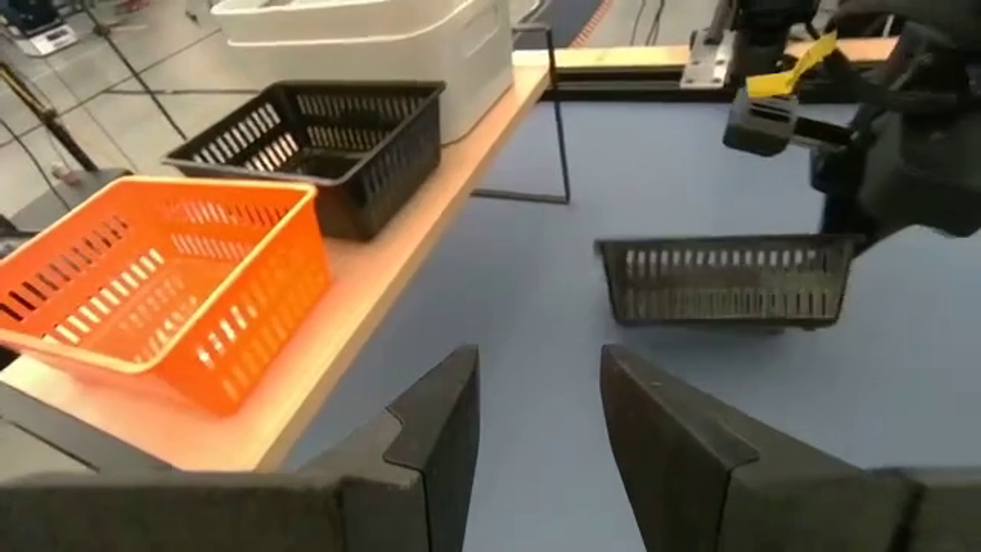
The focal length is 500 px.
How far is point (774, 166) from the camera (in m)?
0.500
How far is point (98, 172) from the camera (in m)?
2.916
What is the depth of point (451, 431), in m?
0.074
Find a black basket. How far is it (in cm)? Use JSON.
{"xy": [342, 137], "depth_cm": 37.1}
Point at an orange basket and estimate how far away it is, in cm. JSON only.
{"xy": [164, 289], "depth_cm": 30.6}
